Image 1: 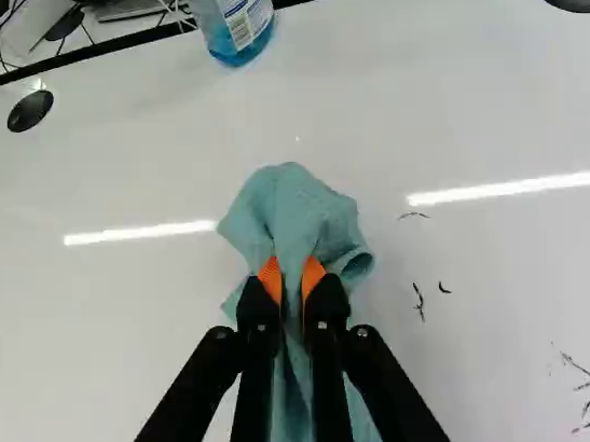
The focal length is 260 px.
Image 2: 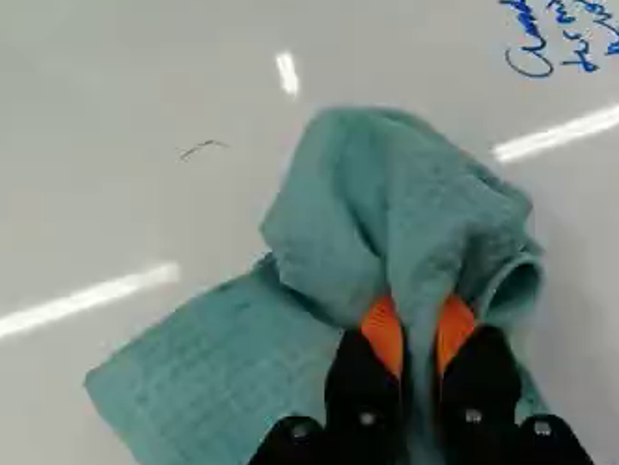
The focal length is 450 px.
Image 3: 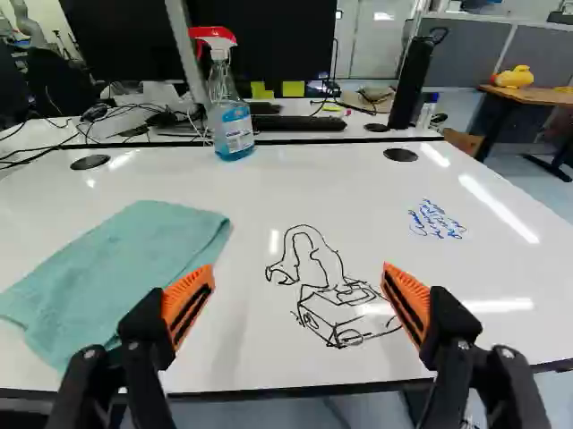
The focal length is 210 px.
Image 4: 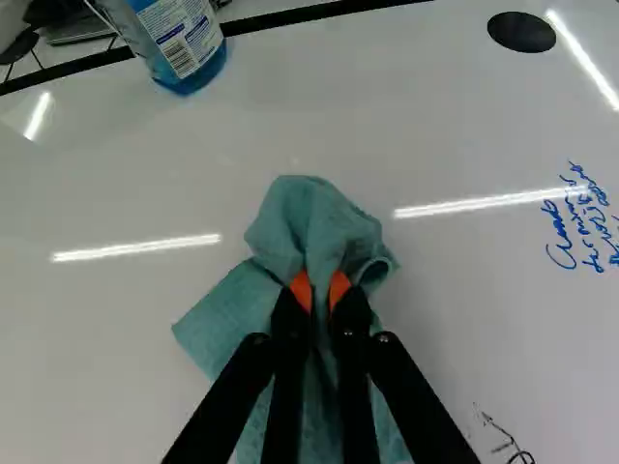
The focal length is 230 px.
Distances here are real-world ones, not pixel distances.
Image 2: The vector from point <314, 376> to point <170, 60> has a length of 0.229 m.
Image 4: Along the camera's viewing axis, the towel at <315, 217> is 0.148 m out.
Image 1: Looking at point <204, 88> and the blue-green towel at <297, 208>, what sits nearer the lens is the blue-green towel at <297, 208>.
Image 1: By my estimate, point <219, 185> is 0.299 m from the camera.
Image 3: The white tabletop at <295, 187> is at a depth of 0.459 m.
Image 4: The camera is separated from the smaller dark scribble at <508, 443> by 0.164 m.
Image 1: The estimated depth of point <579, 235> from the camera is 0.224 m.
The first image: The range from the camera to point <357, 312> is 0.228 m.
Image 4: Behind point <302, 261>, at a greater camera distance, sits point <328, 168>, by 0.101 m.
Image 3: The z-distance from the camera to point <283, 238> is 0.340 m.
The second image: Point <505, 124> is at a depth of 0.224 m.
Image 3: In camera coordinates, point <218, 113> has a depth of 0.494 m.
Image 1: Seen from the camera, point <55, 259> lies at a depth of 0.295 m.
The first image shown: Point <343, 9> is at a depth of 0.379 m.
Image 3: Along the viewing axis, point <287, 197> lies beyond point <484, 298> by 0.170 m.
